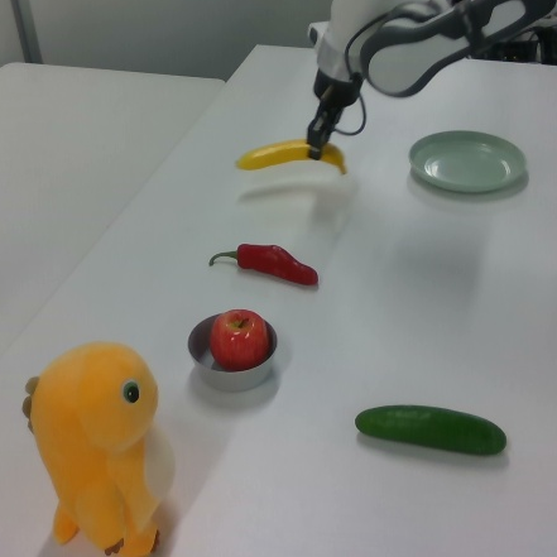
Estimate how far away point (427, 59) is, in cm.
100.8
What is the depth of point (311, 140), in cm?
128.0
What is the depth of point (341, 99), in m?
1.21
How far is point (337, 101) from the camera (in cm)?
121.7
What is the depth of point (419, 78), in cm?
102.9
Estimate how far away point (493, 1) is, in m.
0.94
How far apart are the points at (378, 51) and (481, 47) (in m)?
0.13
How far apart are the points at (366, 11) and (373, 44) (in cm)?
7.8
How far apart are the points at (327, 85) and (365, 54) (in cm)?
15.4
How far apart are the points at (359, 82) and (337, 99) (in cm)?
4.1
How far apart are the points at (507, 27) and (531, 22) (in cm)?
2.8
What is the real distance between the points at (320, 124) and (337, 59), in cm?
11.6
